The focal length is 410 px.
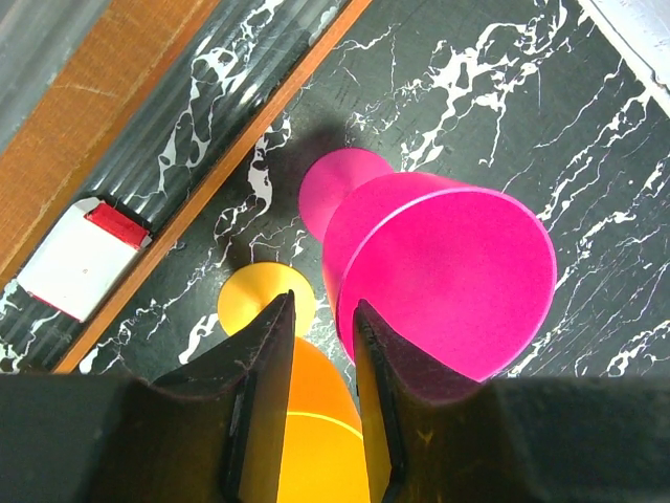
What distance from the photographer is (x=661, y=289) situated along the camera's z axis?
37.8 cm

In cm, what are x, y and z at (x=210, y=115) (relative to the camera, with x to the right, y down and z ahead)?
(-7.6, -9.0, 26.5)

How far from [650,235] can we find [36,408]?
0.45 meters

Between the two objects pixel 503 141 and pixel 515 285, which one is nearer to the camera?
pixel 515 285

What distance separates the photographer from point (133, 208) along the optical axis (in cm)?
27.5

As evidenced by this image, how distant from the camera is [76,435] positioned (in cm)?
3.0

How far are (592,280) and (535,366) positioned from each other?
0.09 meters

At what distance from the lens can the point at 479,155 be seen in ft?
1.00

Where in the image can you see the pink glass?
[450, 272]

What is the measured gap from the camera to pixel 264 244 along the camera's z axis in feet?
0.99

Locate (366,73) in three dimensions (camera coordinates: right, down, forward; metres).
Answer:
(0.026, -0.121, 0.273)

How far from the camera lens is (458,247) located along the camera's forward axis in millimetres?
186

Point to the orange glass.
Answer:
(304, 419)

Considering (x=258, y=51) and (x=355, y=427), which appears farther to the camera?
(x=258, y=51)

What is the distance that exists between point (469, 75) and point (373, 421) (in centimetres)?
27.1

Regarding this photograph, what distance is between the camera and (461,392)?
69mm

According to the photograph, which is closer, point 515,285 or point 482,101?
point 515,285

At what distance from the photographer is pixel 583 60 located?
0.967 ft

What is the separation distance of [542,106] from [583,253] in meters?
0.13
